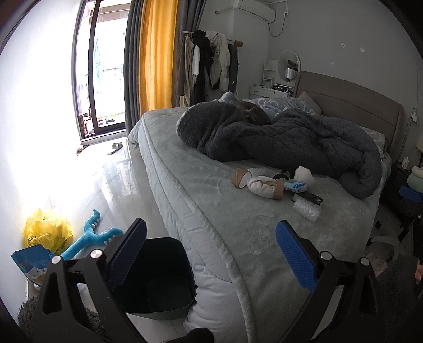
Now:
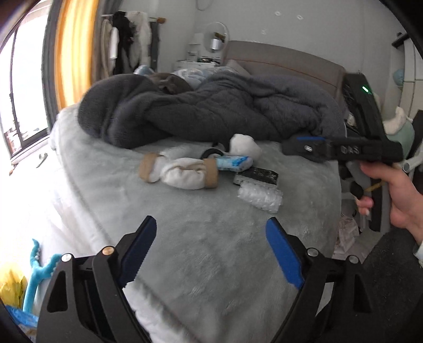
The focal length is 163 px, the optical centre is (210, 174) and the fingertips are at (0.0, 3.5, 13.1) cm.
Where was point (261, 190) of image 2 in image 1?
[307, 205]
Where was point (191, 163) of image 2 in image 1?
[268, 180]
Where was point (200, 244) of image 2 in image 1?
[265, 228]
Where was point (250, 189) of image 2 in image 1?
[301, 203]
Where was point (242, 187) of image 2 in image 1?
[296, 201]
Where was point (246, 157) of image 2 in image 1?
[303, 184]
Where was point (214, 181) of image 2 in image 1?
[281, 194]
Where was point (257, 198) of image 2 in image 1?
[304, 209]
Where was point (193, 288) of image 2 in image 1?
[255, 251]
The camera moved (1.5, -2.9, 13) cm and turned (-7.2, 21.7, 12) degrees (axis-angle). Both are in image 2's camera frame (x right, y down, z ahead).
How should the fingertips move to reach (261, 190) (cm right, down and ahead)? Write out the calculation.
In image 1: (307, 205)
Lens distortion: too large to triangulate
Depth by eye ≈ 21.0 cm
Right of the camera ≈ 6.8 cm
Down from the camera ≈ 2.1 cm
Offset = (right, down, depth) - fingertips = (6.8, 2.1, 21.0) - (0.0, 3.5, 13.1) = (6.8, -1.4, 7.9) cm
Between the fingers? no
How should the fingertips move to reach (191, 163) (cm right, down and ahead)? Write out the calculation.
In image 1: (268, 180)
Lens distortion: too large to triangulate
Depth by eye ≈ 23.0 cm
Right of the camera = (x - centre x) * depth / focal length = (191 - 210) * 23.0 / 163 = -2.7 cm
Down from the camera = (y - centre y) * depth / focal length = (163 - 174) * 23.0 / 163 = -1.6 cm
Offset = (right, down, depth) - fingertips = (-2.7, -1.6, 23.0) - (0.0, 3.5, 13.1) = (-2.7, -5.1, 9.9) cm
Between the fingers? no
